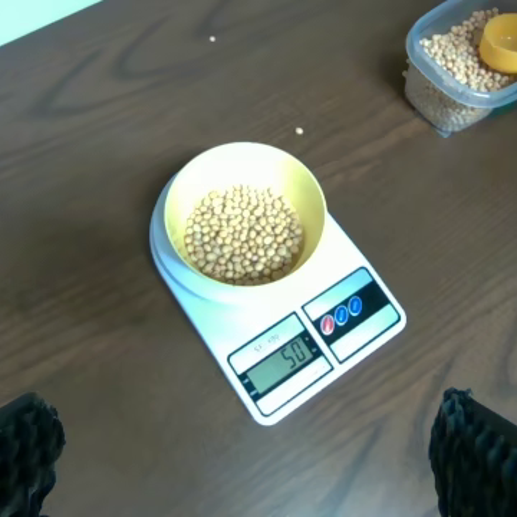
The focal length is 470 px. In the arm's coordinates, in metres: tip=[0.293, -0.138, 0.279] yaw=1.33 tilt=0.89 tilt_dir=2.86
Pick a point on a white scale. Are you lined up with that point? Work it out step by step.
White scale: at (290, 342)
Spot straight below the gripper: (232, 460)
Offset right in the image ~ 0.045 m
Offset up in the image ~ 0.087 m
Image right, in the arm's axes = (cos(yaw), sin(yaw)) = (cos(1.33), sin(1.33)) = (0.238, 0.971)
Image up, in the arm's axes = (-sin(yaw), cos(yaw)) = (-0.971, 0.238)
Move = offset right * image right + offset up * image up = 0.045 * (0.238, 0.971) + 0.087 * (-0.971, 0.238) = (-0.074, 0.064) m
Target = tip + move = (0.293, -0.138) + (-0.074, 0.064) = (0.219, -0.074) m
Distance to move = sqrt((-0.074)**2 + 0.064**2) = 0.098 m
Lined up (within 0.02 m)? 0.098 >= 0.02, so no
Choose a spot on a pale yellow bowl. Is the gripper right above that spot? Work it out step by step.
Pale yellow bowl: at (252, 164)
Spot straight below the gripper: (232, 460)
Offset right in the image ~ 0.011 m
Offset up in the image ~ 0.220 m
Image right, in the arm's axes = (cos(yaw), sin(yaw)) = (cos(1.33), sin(1.33)) = (0.238, 0.971)
Image up, in the arm's axes = (-sin(yaw), cos(yaw)) = (-0.971, 0.238)
Move = offset right * image right + offset up * image up = 0.011 * (0.238, 0.971) + 0.220 * (-0.971, 0.238) = (-0.211, 0.063) m
Target = tip + move = (0.293, -0.138) + (-0.211, 0.063) = (0.082, -0.075) m
Distance to move = sqrt((-0.211)**2 + 0.063**2) = 0.220 m
Lined up (within 0.02 m)? 0.220 >= 0.02, so no
